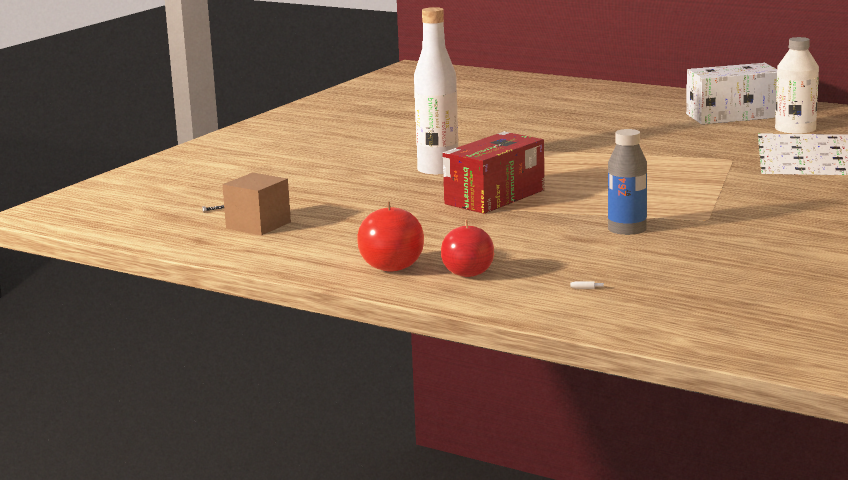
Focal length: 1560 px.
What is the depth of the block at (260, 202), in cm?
199.9
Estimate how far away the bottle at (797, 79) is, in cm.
236.5
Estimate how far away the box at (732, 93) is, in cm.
241.1
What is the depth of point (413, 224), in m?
1.83
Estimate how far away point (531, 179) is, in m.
2.10
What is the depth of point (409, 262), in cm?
183.4
